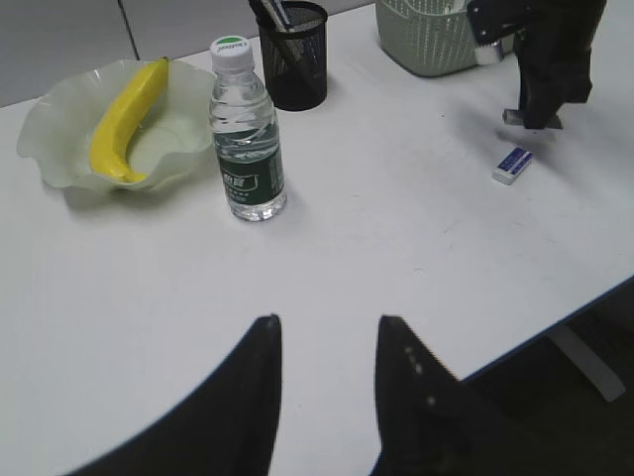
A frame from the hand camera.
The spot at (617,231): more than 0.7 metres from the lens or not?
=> No.
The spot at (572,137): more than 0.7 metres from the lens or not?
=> No.
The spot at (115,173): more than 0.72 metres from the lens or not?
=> No.
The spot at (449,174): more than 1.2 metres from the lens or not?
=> No.
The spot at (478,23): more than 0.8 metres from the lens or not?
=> No.
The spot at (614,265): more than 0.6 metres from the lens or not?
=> No.
